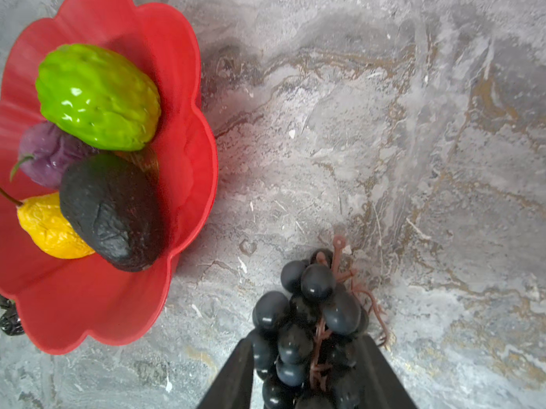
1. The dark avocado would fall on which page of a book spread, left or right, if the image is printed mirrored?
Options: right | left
right
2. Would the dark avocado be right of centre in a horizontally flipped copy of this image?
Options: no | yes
yes
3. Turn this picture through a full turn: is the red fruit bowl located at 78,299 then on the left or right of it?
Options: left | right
left
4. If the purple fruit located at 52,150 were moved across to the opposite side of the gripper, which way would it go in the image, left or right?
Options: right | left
right
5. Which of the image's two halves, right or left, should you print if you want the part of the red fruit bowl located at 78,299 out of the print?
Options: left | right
right
